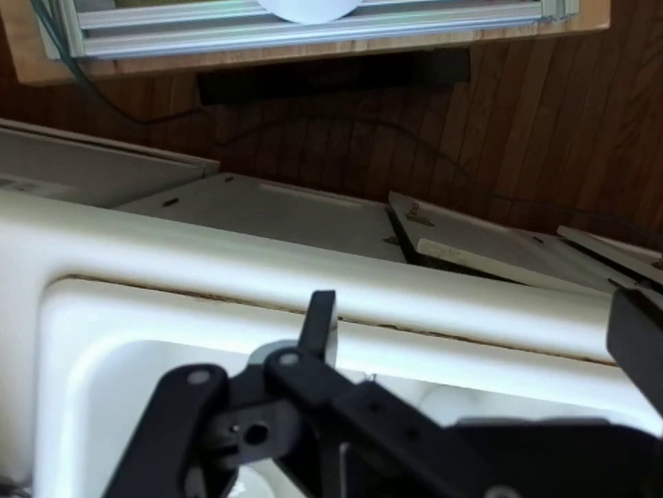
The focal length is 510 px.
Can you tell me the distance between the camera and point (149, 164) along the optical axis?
0.996 meters

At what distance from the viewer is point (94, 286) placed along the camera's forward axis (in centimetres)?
43.9

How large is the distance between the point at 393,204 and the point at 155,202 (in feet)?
1.629

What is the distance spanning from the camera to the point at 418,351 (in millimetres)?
439

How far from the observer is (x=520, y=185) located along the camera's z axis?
134.0 centimetres

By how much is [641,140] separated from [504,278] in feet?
3.027

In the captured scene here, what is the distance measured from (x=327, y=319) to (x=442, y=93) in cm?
126.6

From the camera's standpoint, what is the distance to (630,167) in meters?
1.319

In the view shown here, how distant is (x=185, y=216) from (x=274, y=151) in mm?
687

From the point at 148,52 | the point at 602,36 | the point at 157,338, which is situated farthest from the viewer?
the point at 602,36

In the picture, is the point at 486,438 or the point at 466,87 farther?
the point at 466,87

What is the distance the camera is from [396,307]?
1.444 feet

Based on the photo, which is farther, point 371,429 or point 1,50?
point 1,50

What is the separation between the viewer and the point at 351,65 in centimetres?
117.5

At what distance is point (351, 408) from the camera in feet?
0.301

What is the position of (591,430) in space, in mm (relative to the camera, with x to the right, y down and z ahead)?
(49, 34, 91)

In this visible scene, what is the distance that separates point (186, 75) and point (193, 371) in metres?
1.327

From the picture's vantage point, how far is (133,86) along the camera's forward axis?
52.10 inches

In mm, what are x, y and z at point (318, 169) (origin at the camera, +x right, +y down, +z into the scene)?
(-33, -212, 1353)

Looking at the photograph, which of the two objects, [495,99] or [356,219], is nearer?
[356,219]

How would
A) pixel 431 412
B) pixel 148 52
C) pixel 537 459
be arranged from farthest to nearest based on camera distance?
pixel 431 412, pixel 148 52, pixel 537 459

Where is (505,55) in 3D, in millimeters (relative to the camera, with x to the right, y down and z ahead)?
(448, -496, 1268)

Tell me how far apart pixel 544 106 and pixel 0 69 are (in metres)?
1.369
